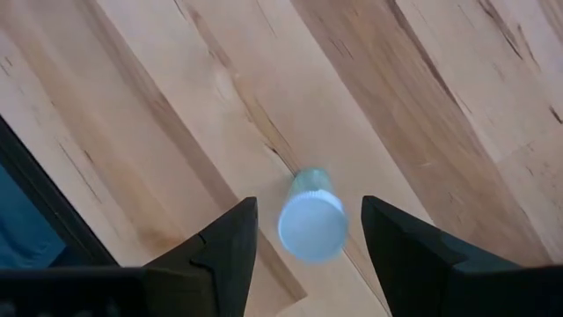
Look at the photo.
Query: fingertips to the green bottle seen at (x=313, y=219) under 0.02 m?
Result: yes
